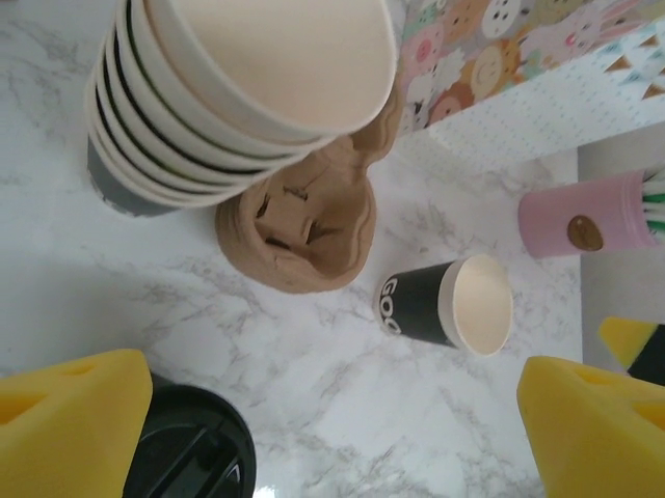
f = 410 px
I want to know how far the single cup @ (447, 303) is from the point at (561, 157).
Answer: approximately 55.6cm
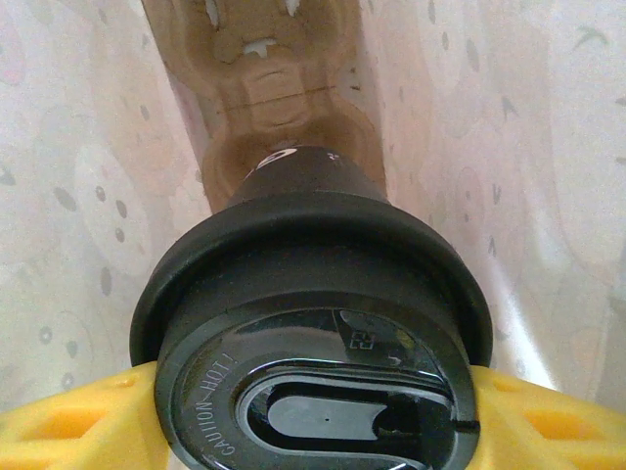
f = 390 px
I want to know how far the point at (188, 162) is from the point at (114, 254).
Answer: approximately 8.9cm
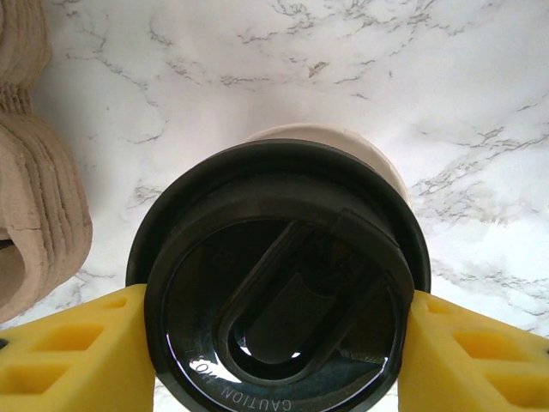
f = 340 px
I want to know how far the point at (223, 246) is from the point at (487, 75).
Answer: approximately 23.2cm
